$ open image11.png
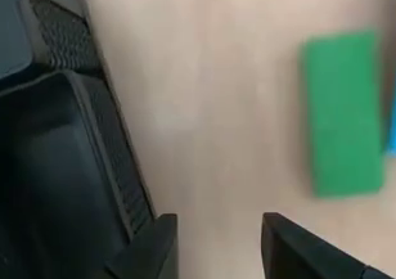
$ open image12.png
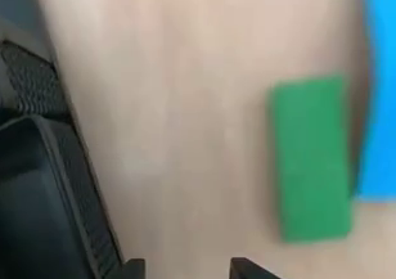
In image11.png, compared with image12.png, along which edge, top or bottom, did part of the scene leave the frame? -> top
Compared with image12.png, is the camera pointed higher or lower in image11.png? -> lower
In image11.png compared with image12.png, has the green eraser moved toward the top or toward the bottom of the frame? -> toward the top
